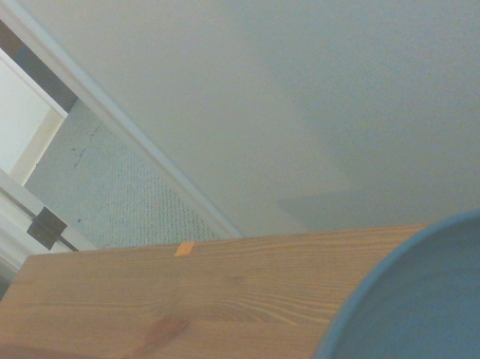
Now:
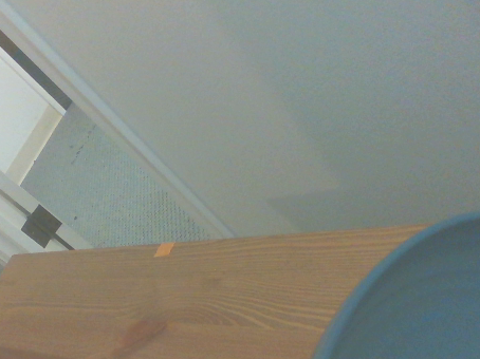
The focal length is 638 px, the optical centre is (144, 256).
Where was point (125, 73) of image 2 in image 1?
[138, 75]
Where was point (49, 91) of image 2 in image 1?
[51, 94]
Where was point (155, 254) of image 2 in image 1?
[176, 254]
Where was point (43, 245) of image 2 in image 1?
[49, 247]
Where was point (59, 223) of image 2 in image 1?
[65, 225]
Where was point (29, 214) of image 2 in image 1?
[34, 217]
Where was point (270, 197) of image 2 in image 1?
[280, 198]
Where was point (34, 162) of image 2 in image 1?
[36, 164]
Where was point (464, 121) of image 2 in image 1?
[476, 122]
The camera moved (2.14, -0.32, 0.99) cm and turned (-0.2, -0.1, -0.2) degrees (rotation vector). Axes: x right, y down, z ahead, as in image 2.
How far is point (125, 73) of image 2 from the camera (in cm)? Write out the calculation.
In image 1: (138, 75)
Lens distortion: small
With the camera's turn undone = (138, 75) rotated by (0.2, 0.1, 0.2) degrees = (140, 73)
Shift in x = 140 - 125 = 15 px
Pixels from centre = 140 - 144 = -4 px
Depth = (focal length * move right - pixels from centre * move ahead) / shift = (638 * 2.14 - (-4) * 0.99) / 15 = (1365.32 - (-3.96)) / 15 = 1369.28 / 15 = 91.3 cm
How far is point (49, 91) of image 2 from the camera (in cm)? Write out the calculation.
In image 1: (51, 94)
Lens distortion: small
With the camera's turn undone = (51, 94) rotated by (0.2, 0.1, 0.2) degrees = (53, 91)
Shift in x = 53 - 49 = 4 px, too small to triangulate
Depth: about 367.9 cm
